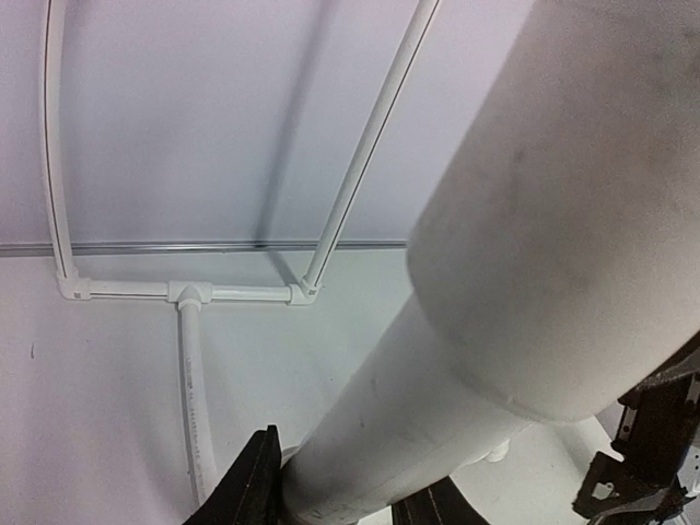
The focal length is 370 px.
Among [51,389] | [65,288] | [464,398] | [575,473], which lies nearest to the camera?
[464,398]

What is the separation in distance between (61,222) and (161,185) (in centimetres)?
20.6

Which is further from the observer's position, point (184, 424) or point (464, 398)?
point (184, 424)

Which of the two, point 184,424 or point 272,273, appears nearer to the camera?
point 184,424

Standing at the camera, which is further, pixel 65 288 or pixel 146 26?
pixel 65 288

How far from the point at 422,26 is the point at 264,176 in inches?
14.74

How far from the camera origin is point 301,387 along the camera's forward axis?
487mm

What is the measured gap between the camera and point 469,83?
2.166 feet

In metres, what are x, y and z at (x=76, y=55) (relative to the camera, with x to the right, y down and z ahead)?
(-0.352, -0.267, 0.359)

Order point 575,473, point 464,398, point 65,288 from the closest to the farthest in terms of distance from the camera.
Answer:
point 464,398
point 65,288
point 575,473

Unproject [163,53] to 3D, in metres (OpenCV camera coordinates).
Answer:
(-0.242, -0.277, 0.418)

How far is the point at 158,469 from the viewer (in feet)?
1.09

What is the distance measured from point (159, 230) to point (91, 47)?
33.1 cm

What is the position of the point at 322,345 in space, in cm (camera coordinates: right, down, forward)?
(-2.9, 13.7, 55.9)

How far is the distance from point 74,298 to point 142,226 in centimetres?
18.1

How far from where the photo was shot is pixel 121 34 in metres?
0.37

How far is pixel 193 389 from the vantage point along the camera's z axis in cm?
42.4

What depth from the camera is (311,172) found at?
0.66m

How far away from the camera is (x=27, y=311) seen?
0.40 m

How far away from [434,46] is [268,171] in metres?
0.37

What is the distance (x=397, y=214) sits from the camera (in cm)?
83.4

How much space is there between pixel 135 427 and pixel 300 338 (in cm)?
27.5

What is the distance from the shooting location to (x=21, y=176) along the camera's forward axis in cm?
41.7
